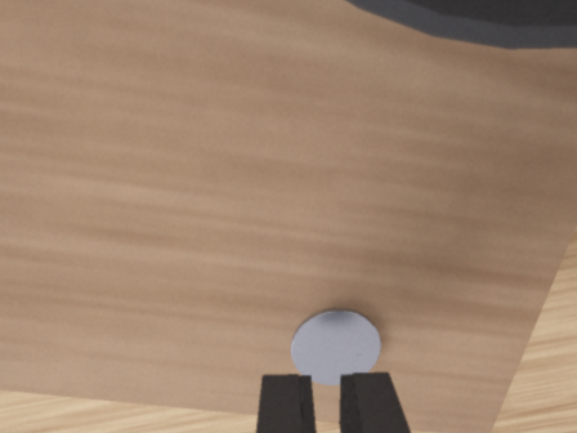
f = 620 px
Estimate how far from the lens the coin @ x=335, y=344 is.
15.6 cm

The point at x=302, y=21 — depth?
12.5 cm

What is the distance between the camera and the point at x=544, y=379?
16.9 cm

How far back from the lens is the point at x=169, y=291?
14.8 cm

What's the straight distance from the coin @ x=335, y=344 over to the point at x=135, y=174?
6.4 cm

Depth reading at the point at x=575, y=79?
13.4 cm

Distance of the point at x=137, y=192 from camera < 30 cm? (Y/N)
Y

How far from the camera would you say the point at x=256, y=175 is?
13.8 cm

